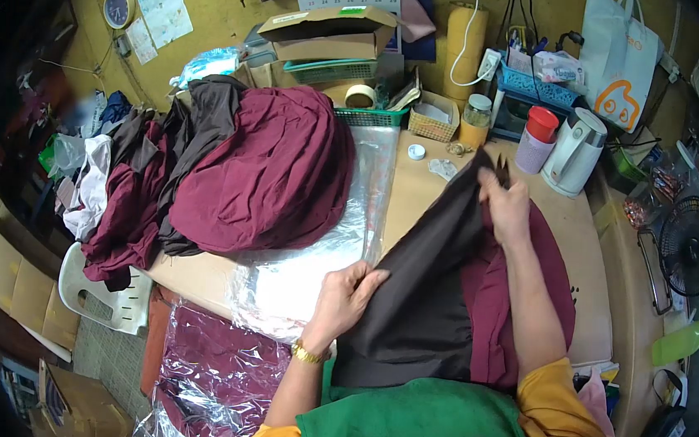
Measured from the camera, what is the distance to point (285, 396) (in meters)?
0.29

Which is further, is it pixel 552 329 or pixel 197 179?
pixel 197 179

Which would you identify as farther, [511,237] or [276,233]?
[276,233]

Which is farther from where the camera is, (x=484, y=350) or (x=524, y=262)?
(x=484, y=350)

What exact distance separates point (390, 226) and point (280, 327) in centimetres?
29.2

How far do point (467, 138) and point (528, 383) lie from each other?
58.0 cm

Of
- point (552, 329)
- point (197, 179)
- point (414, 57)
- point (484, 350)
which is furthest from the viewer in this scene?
point (414, 57)

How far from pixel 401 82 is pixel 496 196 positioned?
0.56 meters

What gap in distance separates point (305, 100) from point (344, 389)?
1.905 feet

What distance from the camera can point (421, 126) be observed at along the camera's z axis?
0.62 metres

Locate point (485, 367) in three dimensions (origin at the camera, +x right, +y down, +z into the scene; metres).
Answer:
(0.206, 0.227, 0.300)

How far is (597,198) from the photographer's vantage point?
1.805ft

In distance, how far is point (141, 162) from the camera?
50.6cm

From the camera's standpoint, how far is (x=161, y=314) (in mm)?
550

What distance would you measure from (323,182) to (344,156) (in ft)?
0.32

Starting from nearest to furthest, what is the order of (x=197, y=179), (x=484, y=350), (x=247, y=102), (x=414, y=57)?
(x=484, y=350), (x=197, y=179), (x=247, y=102), (x=414, y=57)

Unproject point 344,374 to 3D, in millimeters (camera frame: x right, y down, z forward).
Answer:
(-12, 255, 366)

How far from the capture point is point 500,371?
296 mm

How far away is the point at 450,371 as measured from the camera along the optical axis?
0.32 meters

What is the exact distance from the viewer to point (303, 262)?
0.48m

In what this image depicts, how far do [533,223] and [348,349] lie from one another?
422mm

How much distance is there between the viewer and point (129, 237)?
47.5 centimetres

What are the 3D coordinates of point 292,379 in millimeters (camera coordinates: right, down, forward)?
(-83, 224, 303)
